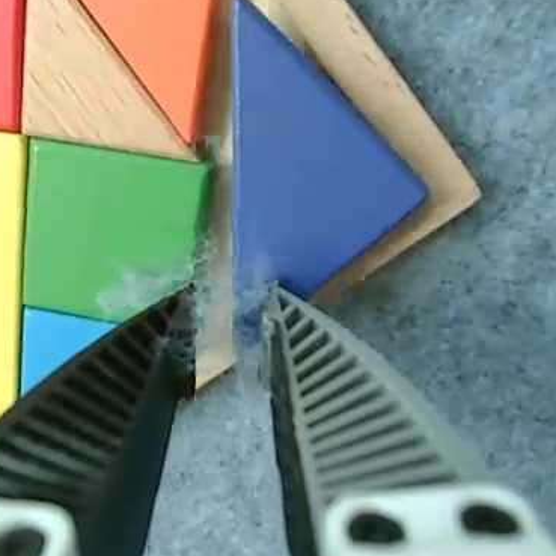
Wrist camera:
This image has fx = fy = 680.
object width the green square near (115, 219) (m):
0.03
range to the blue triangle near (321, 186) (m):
0.12
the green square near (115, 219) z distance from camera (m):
0.13
